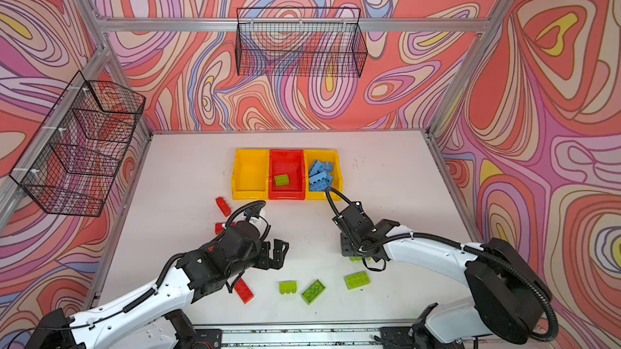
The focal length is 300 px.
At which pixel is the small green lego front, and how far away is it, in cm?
(284, 288), 81.9 cm
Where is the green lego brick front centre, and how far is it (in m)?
(315, 290), 0.818 m
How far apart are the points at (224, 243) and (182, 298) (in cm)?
12.0
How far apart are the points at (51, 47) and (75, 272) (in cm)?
60.0
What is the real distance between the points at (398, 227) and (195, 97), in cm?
87.5
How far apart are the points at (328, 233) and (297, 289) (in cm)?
20.2
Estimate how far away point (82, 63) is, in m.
0.874
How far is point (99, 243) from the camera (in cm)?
94.9
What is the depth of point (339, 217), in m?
0.715
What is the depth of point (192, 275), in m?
0.545
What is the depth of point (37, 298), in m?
0.689
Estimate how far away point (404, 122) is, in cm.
127.7
